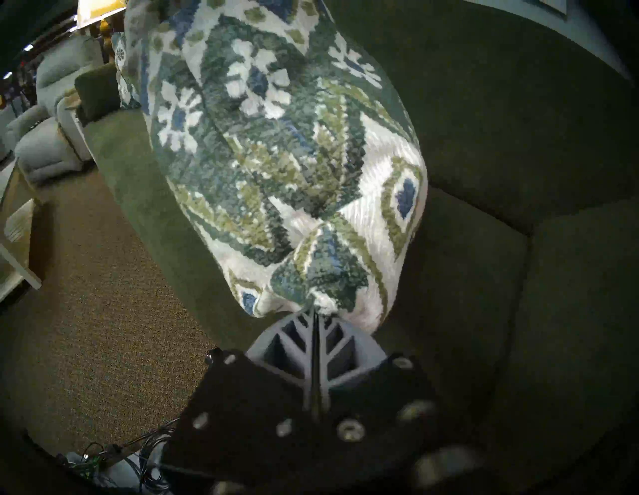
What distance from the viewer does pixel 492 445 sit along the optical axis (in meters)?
0.176

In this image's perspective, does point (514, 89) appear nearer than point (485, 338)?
No

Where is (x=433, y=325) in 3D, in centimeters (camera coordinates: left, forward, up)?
(-16.9, 33.4, -11.5)

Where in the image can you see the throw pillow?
[277, 144]

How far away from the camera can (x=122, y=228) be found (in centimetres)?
124.1

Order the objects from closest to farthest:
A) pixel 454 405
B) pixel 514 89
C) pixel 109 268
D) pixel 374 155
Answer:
pixel 374 155 → pixel 454 405 → pixel 514 89 → pixel 109 268

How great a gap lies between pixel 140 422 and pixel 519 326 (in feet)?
3.433

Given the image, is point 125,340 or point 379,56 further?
point 125,340

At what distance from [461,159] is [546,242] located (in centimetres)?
24.7

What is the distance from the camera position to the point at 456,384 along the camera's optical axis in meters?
0.280

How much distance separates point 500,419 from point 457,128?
0.530 m

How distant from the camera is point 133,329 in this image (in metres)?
0.879

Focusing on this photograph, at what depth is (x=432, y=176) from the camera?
56.3cm

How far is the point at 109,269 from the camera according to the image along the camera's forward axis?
3.498 ft

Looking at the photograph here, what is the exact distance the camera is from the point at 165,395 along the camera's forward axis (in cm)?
72.5

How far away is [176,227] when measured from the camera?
48.9cm

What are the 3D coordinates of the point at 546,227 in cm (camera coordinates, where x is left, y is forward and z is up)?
(-44.6, 39.9, 3.5)

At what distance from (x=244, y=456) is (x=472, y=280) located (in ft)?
1.448
